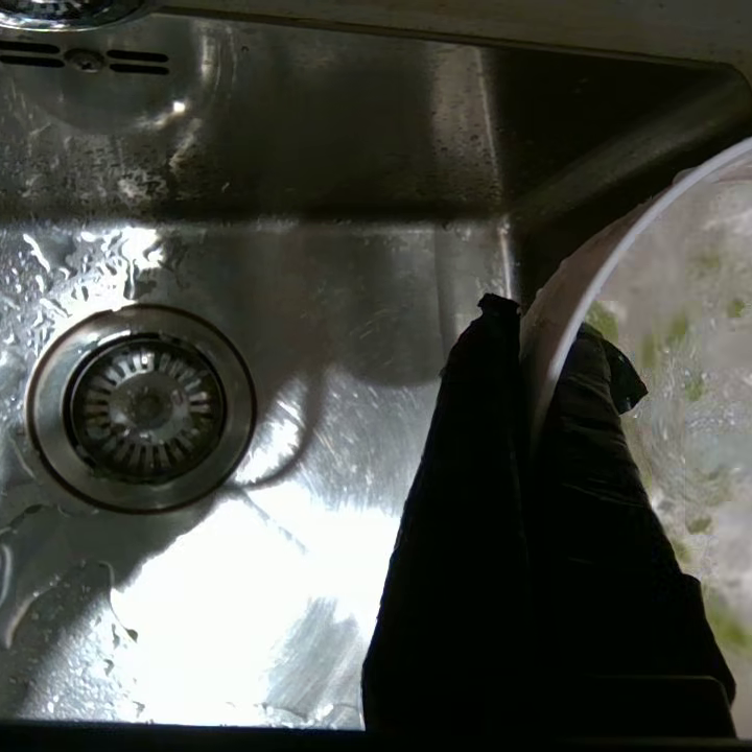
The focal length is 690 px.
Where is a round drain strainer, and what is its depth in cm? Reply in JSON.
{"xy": [142, 403], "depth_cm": 37.5}
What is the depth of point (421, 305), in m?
0.434
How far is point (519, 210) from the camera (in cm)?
39.8
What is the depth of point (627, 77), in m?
0.269
